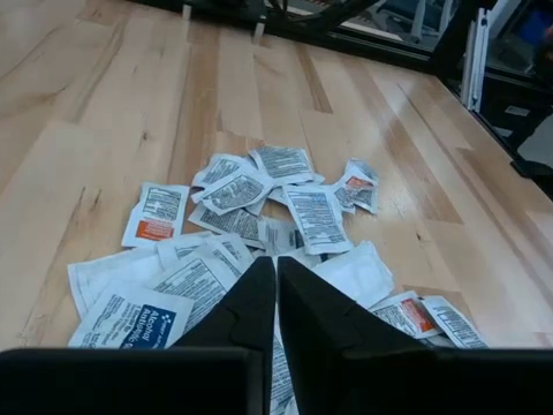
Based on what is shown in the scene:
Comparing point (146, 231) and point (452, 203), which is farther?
point (452, 203)

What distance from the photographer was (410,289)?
260mm

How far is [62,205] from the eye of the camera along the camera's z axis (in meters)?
0.22

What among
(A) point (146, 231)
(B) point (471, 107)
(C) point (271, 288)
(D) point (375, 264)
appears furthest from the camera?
(B) point (471, 107)

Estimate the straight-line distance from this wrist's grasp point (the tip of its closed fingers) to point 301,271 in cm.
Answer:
1.7

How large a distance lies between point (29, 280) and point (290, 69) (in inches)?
15.81

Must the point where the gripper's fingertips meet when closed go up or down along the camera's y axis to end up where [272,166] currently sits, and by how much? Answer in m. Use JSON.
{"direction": "up", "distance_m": 0.052}

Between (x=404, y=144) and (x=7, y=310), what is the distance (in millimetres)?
388

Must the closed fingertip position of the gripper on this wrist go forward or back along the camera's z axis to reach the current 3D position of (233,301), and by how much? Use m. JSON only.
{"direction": "back", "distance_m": 0.035}

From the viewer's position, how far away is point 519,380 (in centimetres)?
3.8

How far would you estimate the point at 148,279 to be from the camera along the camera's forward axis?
193mm

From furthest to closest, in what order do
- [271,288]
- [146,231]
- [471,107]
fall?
[471,107]
[146,231]
[271,288]

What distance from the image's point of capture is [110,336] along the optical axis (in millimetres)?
168

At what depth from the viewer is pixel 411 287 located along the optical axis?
26.2 cm

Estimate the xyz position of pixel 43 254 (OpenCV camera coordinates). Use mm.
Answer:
(-128, 26, 193)

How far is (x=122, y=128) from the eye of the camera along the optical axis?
29.5 centimetres

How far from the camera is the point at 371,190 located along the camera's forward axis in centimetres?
32.6

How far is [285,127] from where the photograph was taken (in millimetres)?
374

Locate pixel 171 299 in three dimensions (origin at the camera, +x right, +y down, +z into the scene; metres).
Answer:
(-0.054, 0.047, 0.186)

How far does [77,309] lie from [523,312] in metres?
0.29

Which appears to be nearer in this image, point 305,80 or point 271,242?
point 271,242

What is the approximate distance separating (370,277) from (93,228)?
0.18 m

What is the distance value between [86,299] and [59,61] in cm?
27.3

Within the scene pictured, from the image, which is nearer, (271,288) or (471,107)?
(271,288)

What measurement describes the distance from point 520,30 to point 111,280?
4.62 metres

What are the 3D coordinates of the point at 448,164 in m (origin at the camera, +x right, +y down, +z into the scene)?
(0.183, -0.046, 0.415)

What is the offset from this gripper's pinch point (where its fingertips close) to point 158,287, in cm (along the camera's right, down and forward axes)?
(-6.2, 2.2, 8.0)
